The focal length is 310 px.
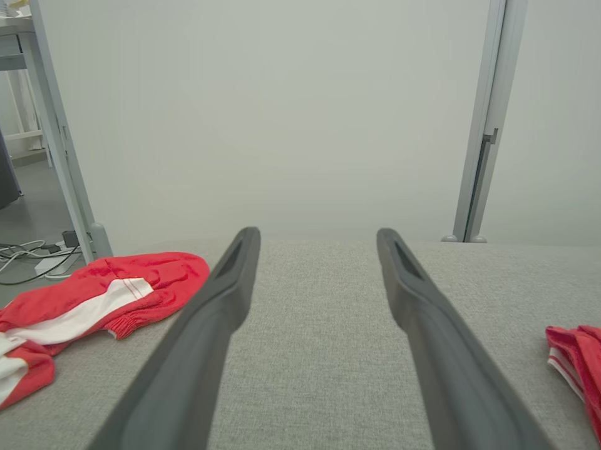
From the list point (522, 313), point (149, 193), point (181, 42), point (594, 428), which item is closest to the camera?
point (594, 428)

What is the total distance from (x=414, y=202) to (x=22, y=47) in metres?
1.066

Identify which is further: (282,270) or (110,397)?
(282,270)

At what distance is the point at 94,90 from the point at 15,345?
2.213 ft

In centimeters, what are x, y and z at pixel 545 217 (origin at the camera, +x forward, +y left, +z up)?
(67.5, -58.8, 1.6)

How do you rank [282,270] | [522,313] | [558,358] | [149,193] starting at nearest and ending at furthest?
[558,358] → [522,313] → [282,270] → [149,193]

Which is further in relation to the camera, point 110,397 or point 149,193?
point 149,193

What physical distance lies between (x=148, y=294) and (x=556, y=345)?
1.219 ft

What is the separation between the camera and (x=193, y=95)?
0.702 meters

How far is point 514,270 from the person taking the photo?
362mm

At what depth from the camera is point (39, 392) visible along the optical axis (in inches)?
10.15

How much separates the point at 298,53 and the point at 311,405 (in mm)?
636

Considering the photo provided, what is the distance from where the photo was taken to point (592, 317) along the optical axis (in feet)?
0.893

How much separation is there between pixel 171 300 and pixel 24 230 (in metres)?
1.560

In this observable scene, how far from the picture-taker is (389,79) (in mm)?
616

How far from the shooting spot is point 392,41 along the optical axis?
0.586 m

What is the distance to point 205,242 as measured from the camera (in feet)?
1.691

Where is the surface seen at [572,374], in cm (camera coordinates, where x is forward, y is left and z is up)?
(21.0, -20.6, -11.4)

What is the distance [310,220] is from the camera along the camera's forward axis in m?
0.783

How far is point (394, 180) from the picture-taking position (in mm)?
703

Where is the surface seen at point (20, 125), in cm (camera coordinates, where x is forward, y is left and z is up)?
(268.7, 240.6, 85.3)

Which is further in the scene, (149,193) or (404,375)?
(149,193)

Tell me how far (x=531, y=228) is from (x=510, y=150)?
0.209 meters
